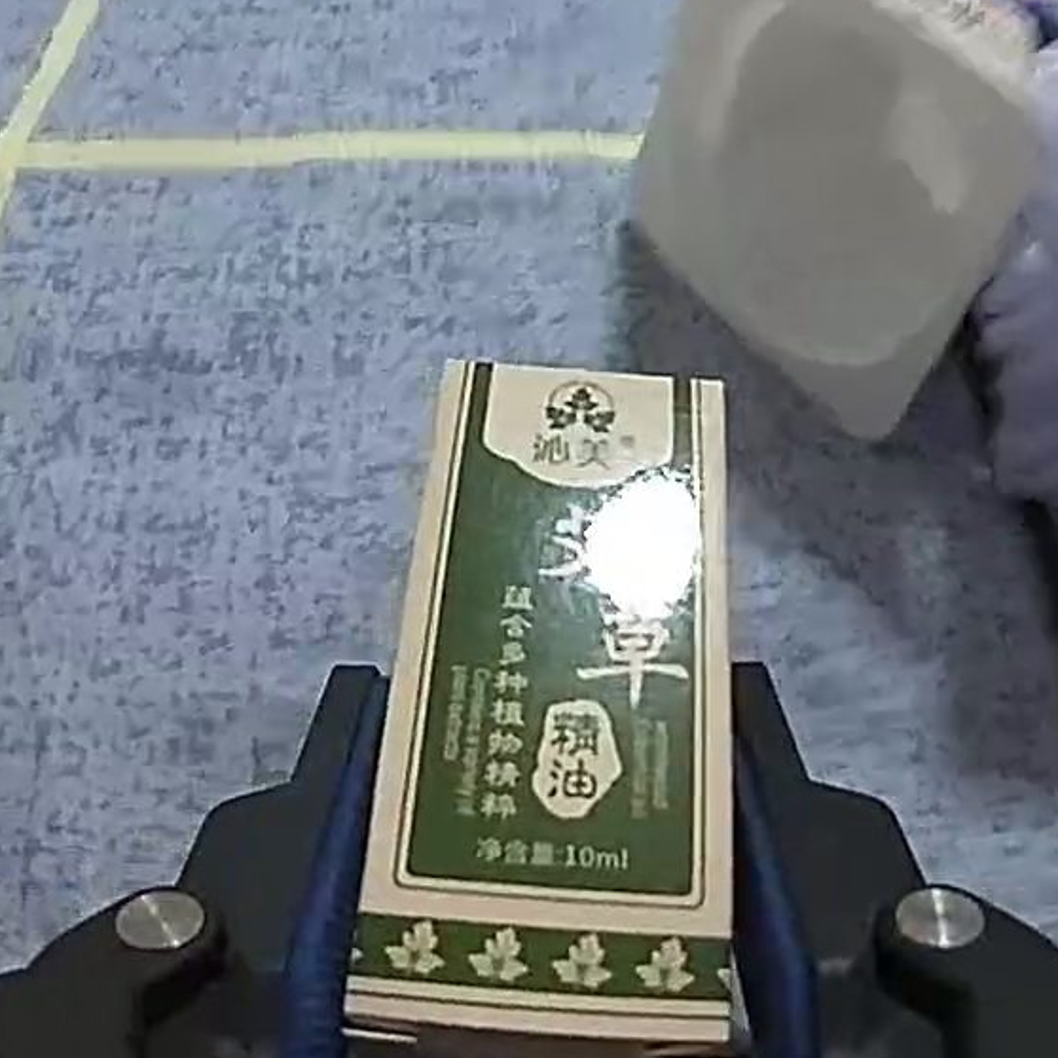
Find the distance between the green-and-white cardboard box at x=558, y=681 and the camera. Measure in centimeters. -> Roughly 9.8 cm
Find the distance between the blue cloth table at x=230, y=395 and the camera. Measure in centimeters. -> Roughly 16.4 cm
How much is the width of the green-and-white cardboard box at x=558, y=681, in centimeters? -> Roughly 2.9 cm
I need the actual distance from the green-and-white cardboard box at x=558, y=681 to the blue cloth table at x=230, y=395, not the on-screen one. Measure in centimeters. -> Roughly 8.5 cm
